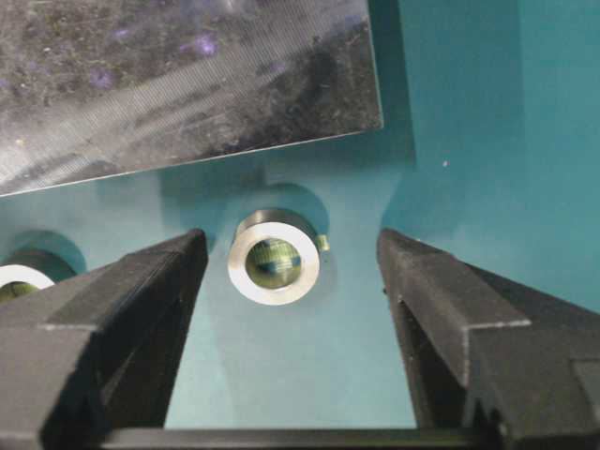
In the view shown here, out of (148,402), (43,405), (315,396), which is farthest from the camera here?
(315,396)

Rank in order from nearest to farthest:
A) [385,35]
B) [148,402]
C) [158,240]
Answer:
[148,402]
[385,35]
[158,240]

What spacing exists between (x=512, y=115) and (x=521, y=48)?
0.66 inches

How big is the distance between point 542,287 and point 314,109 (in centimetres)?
9.1

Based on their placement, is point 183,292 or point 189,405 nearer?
point 183,292

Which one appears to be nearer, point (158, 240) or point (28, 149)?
point (28, 149)

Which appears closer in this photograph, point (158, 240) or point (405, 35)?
point (405, 35)

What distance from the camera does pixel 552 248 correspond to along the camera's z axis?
0.172 meters

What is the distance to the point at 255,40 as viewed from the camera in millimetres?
127

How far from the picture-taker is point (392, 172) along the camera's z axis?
0.164 m

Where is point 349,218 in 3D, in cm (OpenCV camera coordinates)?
(1.5, -0.4, 16.9)

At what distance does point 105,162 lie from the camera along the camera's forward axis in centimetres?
13.6

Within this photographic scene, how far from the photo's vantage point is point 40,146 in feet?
0.443

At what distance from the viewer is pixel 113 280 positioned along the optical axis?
11.1 centimetres

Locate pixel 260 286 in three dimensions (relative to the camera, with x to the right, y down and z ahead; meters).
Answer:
(-0.010, 0.015, 0.169)

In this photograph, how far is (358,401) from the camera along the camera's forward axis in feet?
0.632

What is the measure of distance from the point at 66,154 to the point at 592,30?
12.9 centimetres

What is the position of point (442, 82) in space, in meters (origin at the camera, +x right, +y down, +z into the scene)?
(0.037, -0.038, 0.154)

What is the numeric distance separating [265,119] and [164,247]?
0.117 feet

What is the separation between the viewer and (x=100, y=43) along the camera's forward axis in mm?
127

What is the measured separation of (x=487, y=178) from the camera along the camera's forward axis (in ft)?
0.538

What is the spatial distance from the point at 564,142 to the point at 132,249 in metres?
0.121
